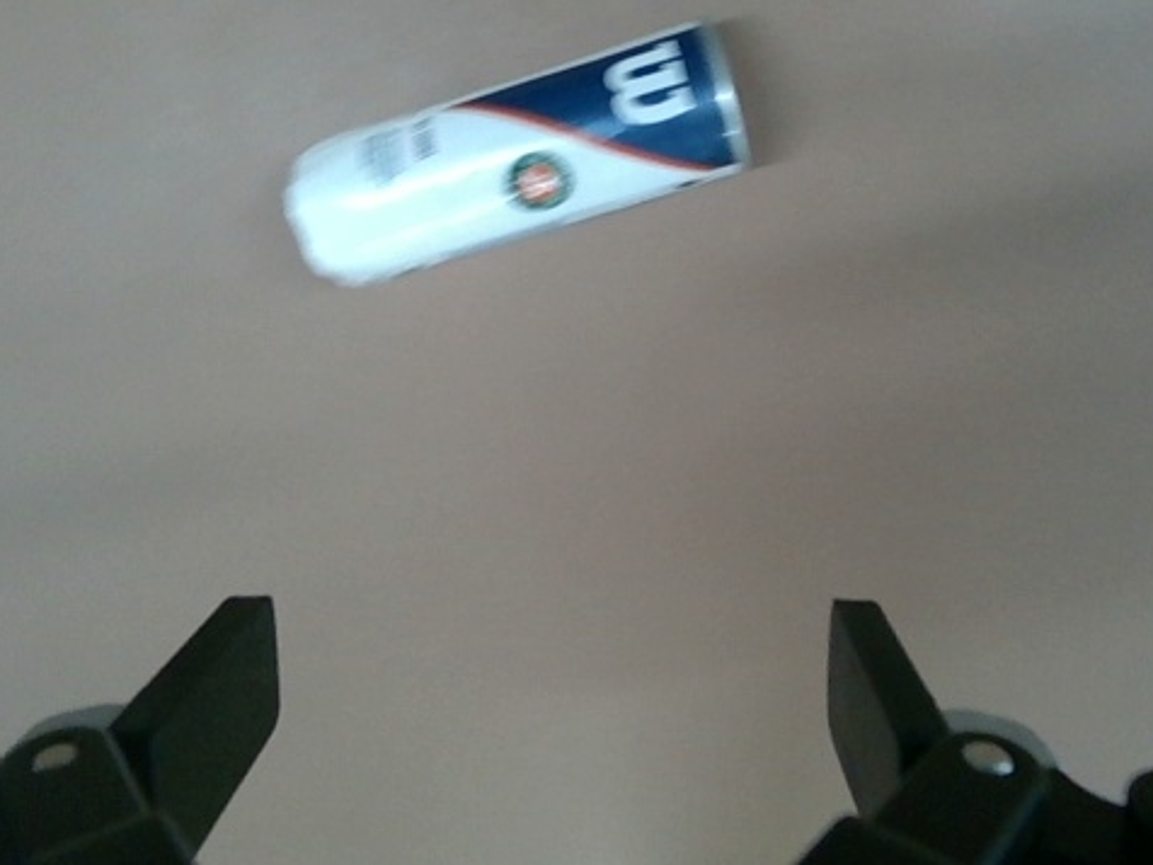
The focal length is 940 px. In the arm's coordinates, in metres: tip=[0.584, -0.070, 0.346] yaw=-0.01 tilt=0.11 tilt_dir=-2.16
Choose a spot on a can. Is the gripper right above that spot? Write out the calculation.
Can: at (631, 124)
Spot straight below the gripper: (633, 295)
Offset right in the picture ≈ 0.004 m
Offset up in the picture ≈ 0.090 m
Picture right, in the arm's axes = (cos(yaw), sin(yaw)) = (cos(-0.01), sin(-0.01)) = (1.000, -0.010)
Picture up, in the arm's axes = (-sin(yaw), cos(yaw)) = (0.010, 1.000)
Move = offset right × picture right + offset up × picture up = 0.004 × (1.000, -0.010) + 0.090 × (0.010, 1.000) = (0.005, 0.090) m
Target = tip + move = (0.584, -0.070) + (0.005, 0.090) = (0.589, 0.020) m
Length of the move = √(0.005² + 0.090²) = 0.090 m
Lined up (within 0.02 m)? 0.090 ≥ 0.02, so no
